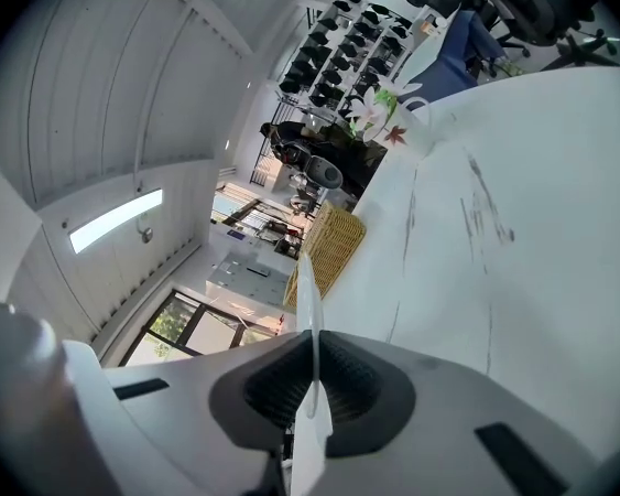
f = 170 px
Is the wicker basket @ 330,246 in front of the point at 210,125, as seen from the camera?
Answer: Yep
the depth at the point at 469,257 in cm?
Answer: It's 12 cm away.
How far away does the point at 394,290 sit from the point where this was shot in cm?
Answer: I'd estimate 21 cm.
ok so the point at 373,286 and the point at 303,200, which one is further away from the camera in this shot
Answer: The point at 303,200, by depth.
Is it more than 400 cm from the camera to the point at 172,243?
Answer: Nope
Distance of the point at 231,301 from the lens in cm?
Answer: Close to 262 cm.
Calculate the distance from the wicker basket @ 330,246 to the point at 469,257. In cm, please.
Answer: Just about 28 cm.
